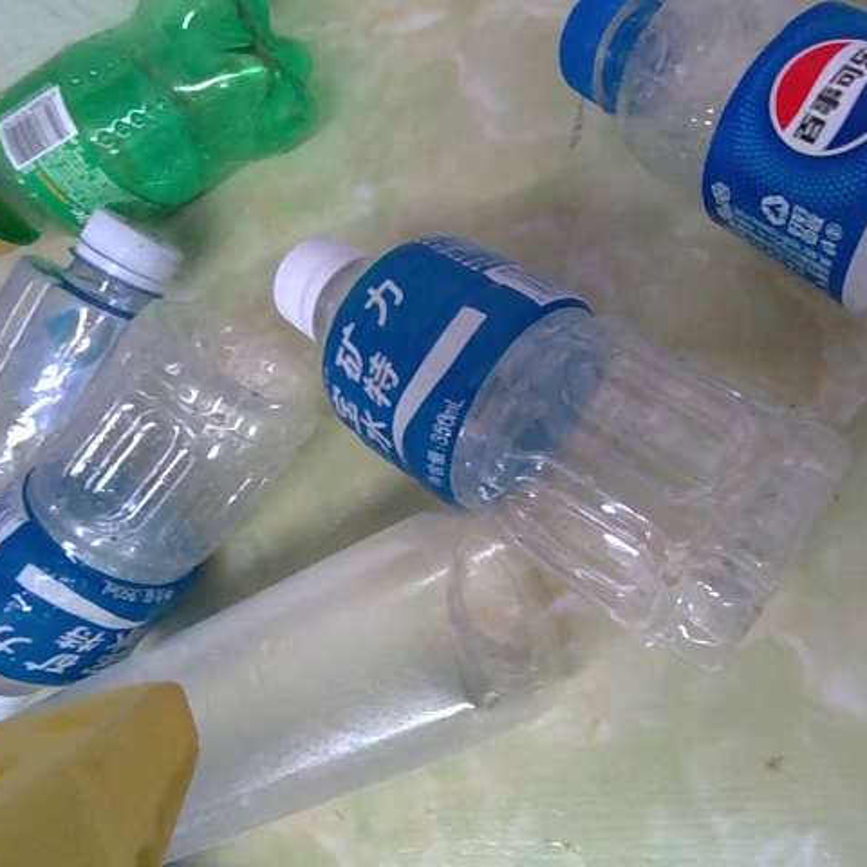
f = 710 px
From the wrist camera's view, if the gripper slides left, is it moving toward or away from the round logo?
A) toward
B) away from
B
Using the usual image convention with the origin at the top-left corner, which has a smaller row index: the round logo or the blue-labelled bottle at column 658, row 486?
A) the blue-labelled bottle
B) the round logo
B
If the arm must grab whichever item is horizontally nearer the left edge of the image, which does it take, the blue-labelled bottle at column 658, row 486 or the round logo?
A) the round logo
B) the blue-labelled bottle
B
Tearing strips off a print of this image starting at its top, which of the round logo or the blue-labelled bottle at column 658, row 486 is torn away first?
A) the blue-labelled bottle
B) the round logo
B
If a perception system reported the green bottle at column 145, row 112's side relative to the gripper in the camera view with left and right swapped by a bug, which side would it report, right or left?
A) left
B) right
B
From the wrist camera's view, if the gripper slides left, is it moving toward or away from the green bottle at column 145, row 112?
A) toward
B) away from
A
